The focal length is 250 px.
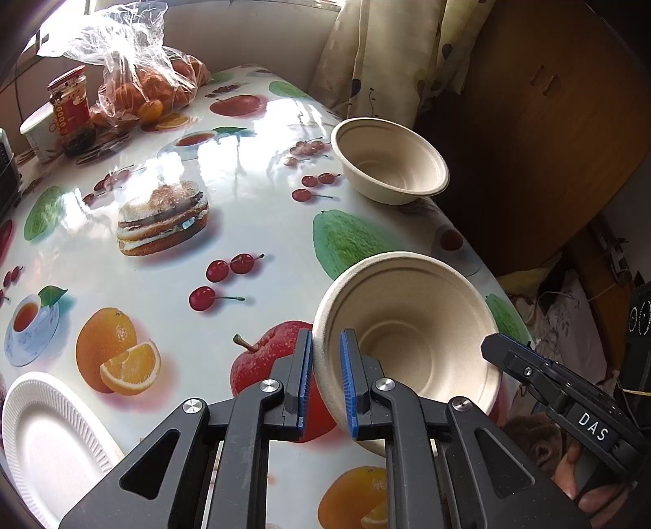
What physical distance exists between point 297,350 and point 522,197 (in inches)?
35.38

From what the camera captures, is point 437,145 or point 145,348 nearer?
point 145,348

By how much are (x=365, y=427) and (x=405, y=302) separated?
0.12m

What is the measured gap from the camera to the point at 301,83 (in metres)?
0.58

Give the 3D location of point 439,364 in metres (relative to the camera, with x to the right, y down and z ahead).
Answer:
(0.087, 0.068, 0.165)

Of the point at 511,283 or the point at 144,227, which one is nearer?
the point at 144,227

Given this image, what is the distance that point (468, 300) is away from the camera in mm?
158

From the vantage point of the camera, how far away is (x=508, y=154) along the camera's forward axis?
594 mm

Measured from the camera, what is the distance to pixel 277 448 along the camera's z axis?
0.13m

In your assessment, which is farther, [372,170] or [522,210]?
[522,210]

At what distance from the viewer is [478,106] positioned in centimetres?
59.7

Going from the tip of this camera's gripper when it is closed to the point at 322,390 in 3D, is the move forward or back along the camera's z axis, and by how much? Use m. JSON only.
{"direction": "back", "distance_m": 0.019}

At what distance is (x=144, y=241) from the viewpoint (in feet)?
0.57

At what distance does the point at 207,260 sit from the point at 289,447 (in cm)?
15.1

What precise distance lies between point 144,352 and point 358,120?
12.12 inches

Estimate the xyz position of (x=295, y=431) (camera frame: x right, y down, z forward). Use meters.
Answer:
(-0.009, 0.049, 0.066)

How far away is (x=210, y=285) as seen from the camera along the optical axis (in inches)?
6.91

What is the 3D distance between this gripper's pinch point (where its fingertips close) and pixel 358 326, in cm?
3.7

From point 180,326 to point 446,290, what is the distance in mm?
191

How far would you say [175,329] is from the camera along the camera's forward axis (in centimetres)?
15.2

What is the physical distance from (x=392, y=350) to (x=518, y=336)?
195 millimetres

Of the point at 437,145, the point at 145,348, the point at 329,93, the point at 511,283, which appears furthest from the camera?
the point at 437,145

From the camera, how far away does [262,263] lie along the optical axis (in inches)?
7.71

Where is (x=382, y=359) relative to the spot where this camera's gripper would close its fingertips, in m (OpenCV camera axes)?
(0.043, 0.027, 0.039)

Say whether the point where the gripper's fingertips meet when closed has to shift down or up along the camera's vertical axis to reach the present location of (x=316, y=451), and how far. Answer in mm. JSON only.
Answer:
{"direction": "down", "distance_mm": 84}

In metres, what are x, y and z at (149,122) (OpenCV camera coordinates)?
(-0.260, -0.225, 0.253)

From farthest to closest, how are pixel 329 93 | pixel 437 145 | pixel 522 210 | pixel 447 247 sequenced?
pixel 437 145 → pixel 522 210 → pixel 329 93 → pixel 447 247
